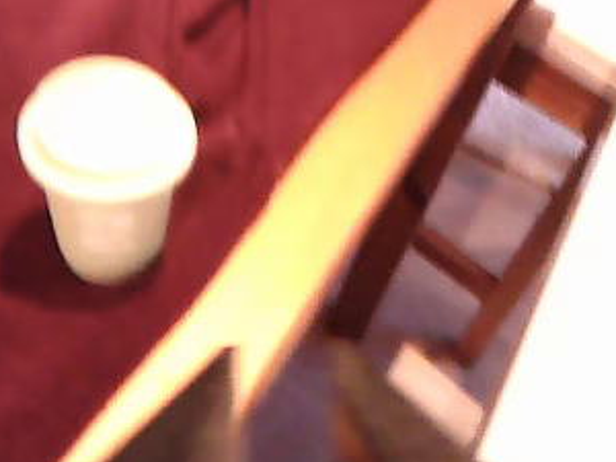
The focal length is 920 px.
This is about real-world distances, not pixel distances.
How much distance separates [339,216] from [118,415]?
3.14 inches

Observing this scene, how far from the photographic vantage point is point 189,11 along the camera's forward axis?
0.870 ft

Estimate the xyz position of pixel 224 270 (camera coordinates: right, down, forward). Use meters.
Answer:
(-0.021, 0.010, 0.229)

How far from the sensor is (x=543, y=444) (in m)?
0.213

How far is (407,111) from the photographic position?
0.275 metres

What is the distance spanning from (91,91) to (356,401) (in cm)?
11.0

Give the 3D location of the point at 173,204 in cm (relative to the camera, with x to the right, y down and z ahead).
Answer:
(-3.4, -0.7, 22.9)

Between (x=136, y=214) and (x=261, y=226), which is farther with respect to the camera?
(x=261, y=226)

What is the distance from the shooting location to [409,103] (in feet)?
0.908

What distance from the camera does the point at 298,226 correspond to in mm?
241

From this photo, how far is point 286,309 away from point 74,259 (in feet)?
0.173

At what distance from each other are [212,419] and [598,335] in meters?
0.150

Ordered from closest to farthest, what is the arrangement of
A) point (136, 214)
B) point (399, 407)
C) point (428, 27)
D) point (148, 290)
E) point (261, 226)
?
point (399, 407) < point (136, 214) < point (148, 290) < point (261, 226) < point (428, 27)

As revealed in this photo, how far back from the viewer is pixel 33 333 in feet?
0.665

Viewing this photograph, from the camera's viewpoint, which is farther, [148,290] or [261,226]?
[261,226]

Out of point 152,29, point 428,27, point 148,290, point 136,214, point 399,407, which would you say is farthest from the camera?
point 428,27

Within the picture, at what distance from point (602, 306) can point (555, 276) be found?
13mm

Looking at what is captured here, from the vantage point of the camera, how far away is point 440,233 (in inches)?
48.02

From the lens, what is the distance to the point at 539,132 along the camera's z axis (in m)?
1.325

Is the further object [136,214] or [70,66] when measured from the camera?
[70,66]

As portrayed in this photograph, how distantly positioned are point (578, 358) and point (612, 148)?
0.072 metres

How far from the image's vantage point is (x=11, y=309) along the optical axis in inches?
8.07

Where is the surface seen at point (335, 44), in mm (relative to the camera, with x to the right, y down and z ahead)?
(8, -53, 261)
